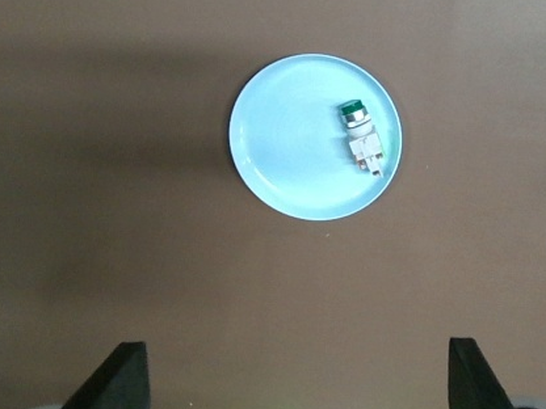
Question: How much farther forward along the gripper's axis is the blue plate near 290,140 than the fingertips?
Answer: ~39.7 cm

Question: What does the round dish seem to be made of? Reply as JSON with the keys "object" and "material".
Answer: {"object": "round dish", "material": "plastic"}

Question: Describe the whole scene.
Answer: A light blue plate sits on a plain brown surface, with a small white and green fitting lying on its right side. Two dark gripper fingers show at the bottom corners, and a soft shadow falls across the left of the surface.

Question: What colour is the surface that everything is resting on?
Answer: The surface is brown.

